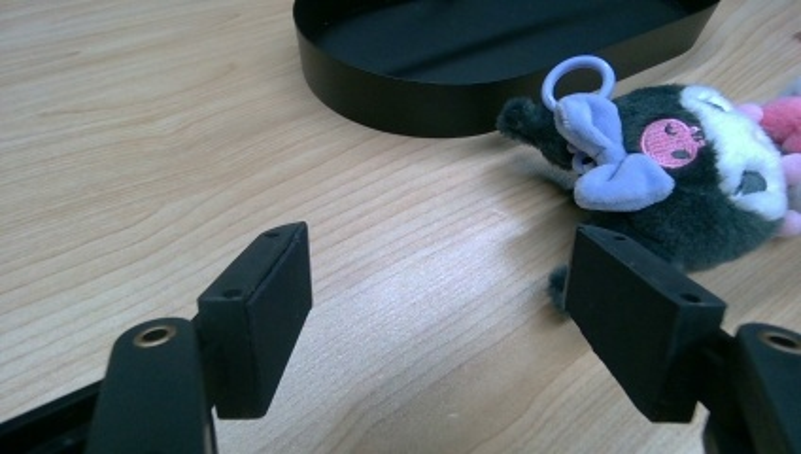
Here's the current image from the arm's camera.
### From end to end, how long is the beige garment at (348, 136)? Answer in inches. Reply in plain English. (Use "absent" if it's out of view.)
absent

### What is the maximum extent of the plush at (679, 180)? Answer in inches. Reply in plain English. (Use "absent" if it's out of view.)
around 3.8 inches

